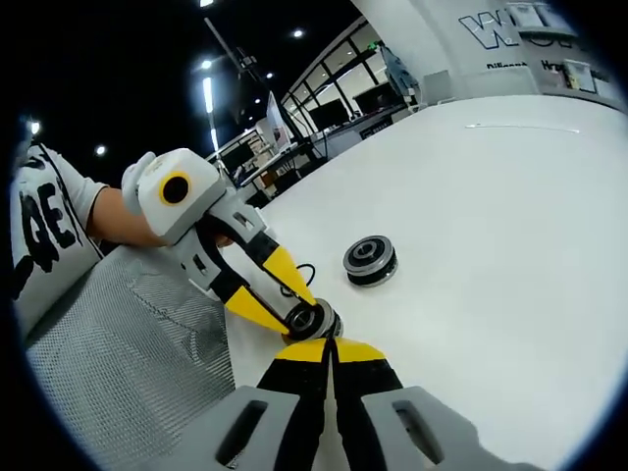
depth of the point at [312, 278] ... 0.206 metres
which nearer the point at [205, 125] or the point at [490, 334] ... The point at [490, 334]
real distance the point at [184, 227] to the point at [490, 334] ... 0.202 metres
more remote of the point at [184, 227] and the point at [389, 380] ... The point at [184, 227]
the point at [193, 274] z distance from camera ... 0.134 metres
